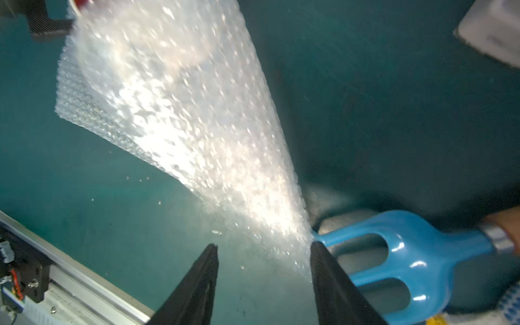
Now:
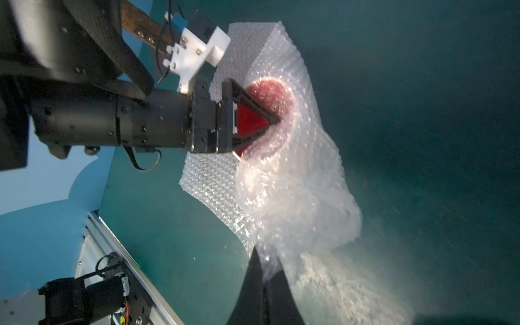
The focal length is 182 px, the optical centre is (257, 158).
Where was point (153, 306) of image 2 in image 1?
[52, 264]
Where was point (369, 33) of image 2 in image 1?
out of view
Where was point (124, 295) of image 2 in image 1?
[6, 261]
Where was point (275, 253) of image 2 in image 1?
moved
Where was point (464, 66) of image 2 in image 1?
out of view
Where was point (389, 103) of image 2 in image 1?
out of view
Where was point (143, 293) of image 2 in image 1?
[34, 254]
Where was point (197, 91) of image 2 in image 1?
out of view
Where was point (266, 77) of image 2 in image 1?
out of view
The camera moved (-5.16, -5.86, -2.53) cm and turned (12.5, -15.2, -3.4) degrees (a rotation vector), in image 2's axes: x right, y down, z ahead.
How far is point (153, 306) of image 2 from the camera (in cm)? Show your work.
In image 1: (52, 264)
Lens distortion: small, but non-square pixels can throw off triangulation
Depth ≈ 34.3 cm
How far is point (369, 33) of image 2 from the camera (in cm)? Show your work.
In image 1: out of view, so can't triangulate
Depth ≈ 21.8 cm
